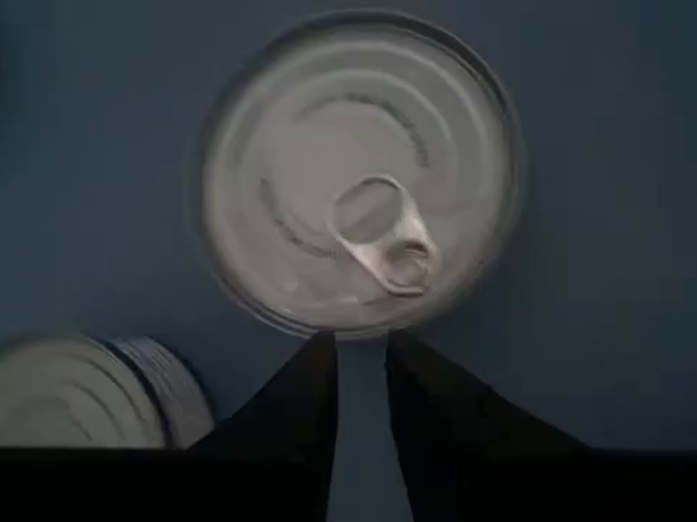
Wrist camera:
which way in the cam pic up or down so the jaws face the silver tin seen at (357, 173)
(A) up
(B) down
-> A
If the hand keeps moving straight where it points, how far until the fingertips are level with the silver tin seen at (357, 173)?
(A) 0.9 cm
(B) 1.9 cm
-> B
